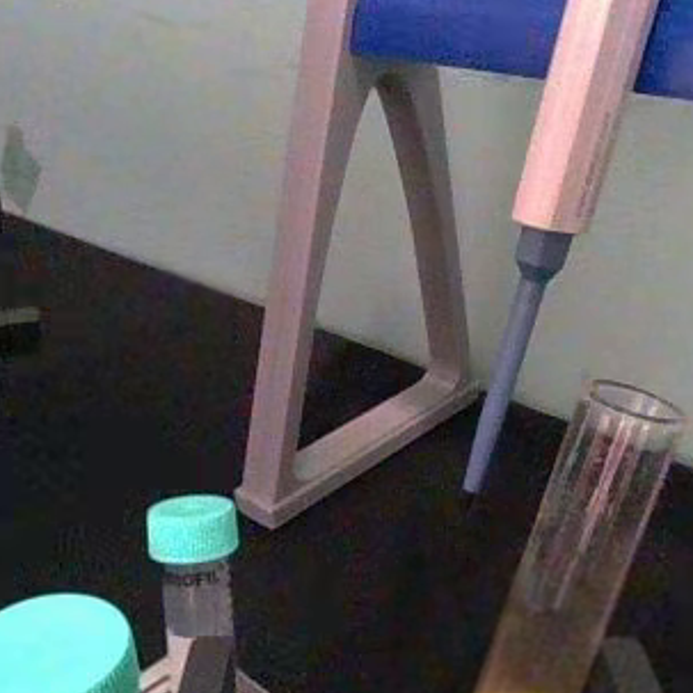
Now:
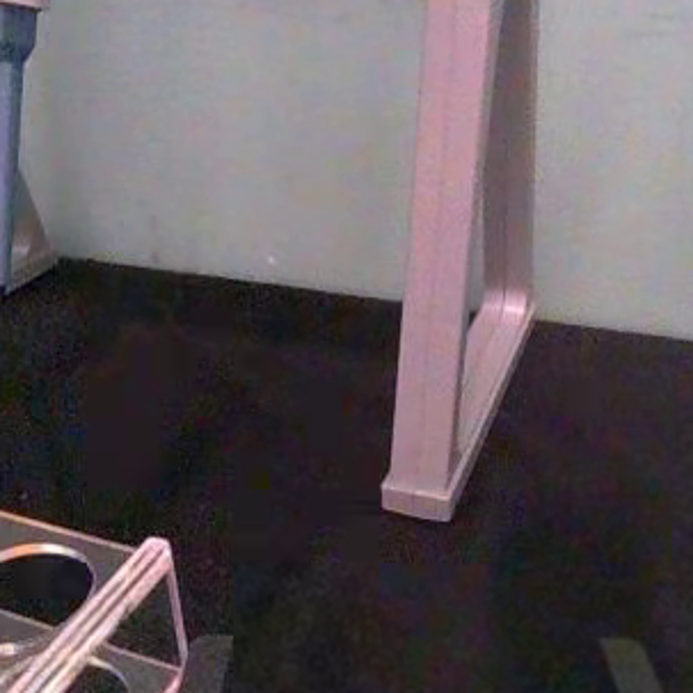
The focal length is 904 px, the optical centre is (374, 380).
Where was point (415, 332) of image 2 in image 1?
out of view
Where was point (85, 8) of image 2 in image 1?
hidden
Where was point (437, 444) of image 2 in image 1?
out of view
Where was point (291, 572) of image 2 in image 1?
out of view
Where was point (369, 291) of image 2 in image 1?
out of view
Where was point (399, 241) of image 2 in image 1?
out of view
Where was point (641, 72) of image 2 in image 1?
out of view
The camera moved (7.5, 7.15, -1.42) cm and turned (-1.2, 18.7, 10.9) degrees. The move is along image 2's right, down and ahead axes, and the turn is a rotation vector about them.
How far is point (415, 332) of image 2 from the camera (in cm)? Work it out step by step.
In image 1: out of view, so can't triangulate
Depth by eye ≈ 30.3 cm
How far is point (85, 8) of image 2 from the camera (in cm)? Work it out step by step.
In image 1: hidden, so can't triangulate
Depth by eye ≈ 46.4 cm
